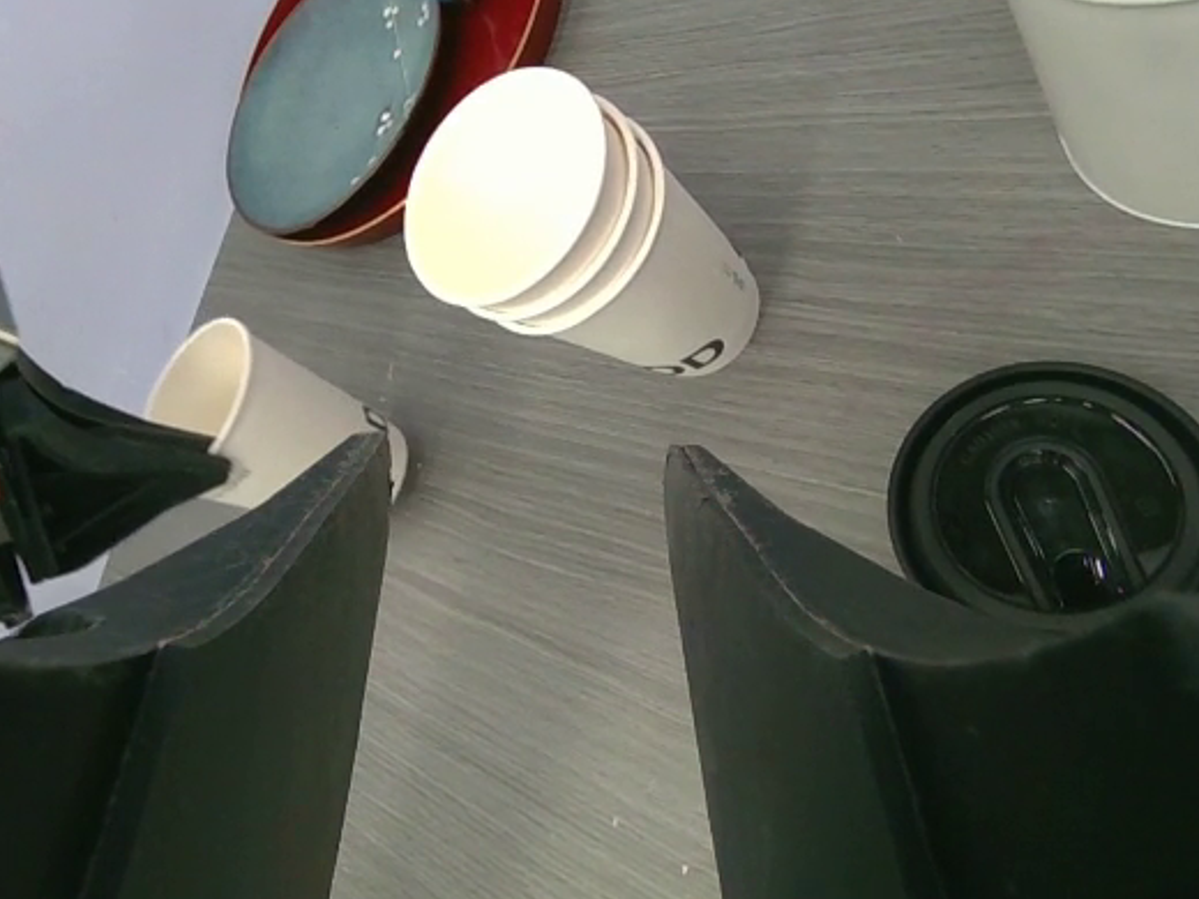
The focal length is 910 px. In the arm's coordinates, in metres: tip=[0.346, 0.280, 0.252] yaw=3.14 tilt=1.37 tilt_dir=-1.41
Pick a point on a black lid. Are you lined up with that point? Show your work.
Black lid: pixel (1054, 489)
Where the gripper would land if lowered straight down: (933, 635)
Gap right in the picture ~ 0.056 m
Gap up in the picture ~ 0.027 m
Picture right, in the arm's axes = (cos(yaw), sin(yaw)) = (cos(3.14), sin(3.14)) = (-1.000, 0.002)
Picture up, in the arm's axes = (-sin(yaw), cos(yaw)) = (-0.002, -1.000)
Move = gap right * picture right + gap up * picture up = 0.056 * (-1.000, 0.002) + 0.027 * (-0.002, -1.000) = (-0.056, -0.027) m
Target = tip + move = (0.346, 0.280) + (-0.056, -0.027) = (0.290, 0.253) m
Length of the move = sqrt((-0.056)**2 + (-0.027)**2) = 0.062 m
Lined up (within 0.02 m)? 0.062 >= 0.02, so no
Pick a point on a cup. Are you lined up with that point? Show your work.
Cup: pixel (275, 418)
Where the gripper would land if lowered straight down: (933, 635)
Gap right in the picture ~ -0.238 m
Gap up in the picture ~ 0.103 m
Picture right, in the arm's axes = (cos(yaw), sin(yaw)) = (cos(3.14), sin(3.14)) = (-1.000, 0.002)
Picture up, in the arm's axes = (-sin(yaw), cos(yaw)) = (-0.002, -1.000)
Move = gap right * picture right + gap up * picture up = -0.238 * (-1.000, 0.002) + 0.103 * (-0.002, -1.000) = (0.238, -0.103) m
Target = tip + move = (0.346, 0.280) + (0.238, -0.103) = (0.584, 0.177) m
Length of the move = sqrt(0.238**2 + (-0.103)**2) = 0.259 m
Lined up (within 0.02 m)? 0.259 >= 0.02, so no
